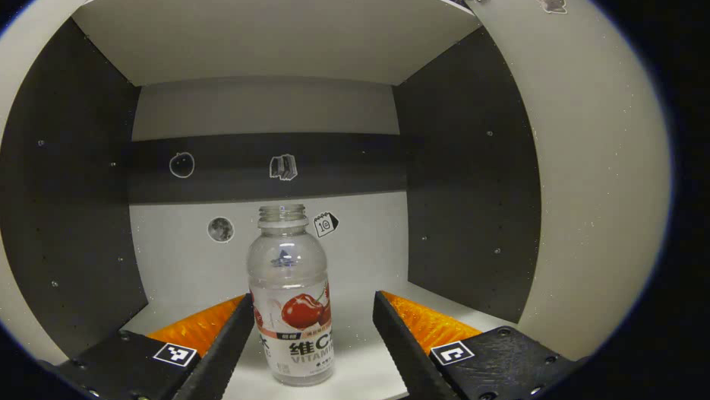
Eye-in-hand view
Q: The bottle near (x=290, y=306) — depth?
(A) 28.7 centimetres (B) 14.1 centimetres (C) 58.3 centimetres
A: (B)
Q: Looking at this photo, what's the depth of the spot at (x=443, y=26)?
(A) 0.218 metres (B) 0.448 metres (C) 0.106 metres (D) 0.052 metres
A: (A)
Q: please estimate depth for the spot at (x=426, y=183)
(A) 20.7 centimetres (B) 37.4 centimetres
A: (B)
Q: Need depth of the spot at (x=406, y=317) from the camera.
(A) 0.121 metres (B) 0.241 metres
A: (A)
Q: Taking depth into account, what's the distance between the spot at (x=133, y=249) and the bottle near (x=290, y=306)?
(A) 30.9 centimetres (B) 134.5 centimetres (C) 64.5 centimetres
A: (A)
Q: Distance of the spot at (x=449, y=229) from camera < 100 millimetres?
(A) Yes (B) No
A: (B)
